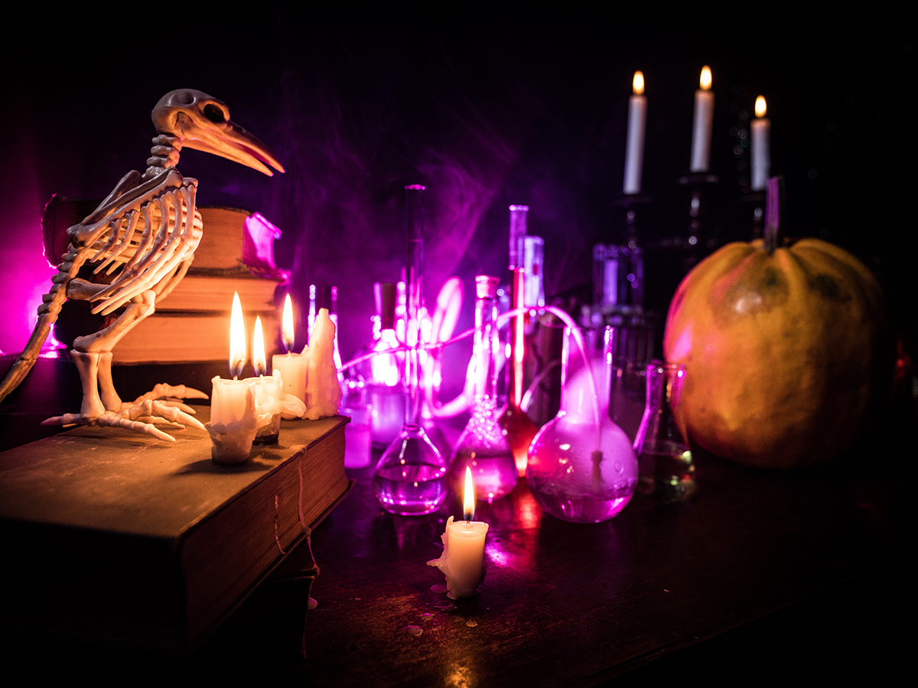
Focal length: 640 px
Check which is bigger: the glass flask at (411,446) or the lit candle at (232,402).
The glass flask

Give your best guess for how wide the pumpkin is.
19.6 centimetres

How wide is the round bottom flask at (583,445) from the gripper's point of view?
7.3 centimetres

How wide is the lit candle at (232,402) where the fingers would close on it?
2.2 centimetres

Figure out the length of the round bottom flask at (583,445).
13.7 centimetres

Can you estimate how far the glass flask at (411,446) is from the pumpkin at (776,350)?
33.5 centimetres

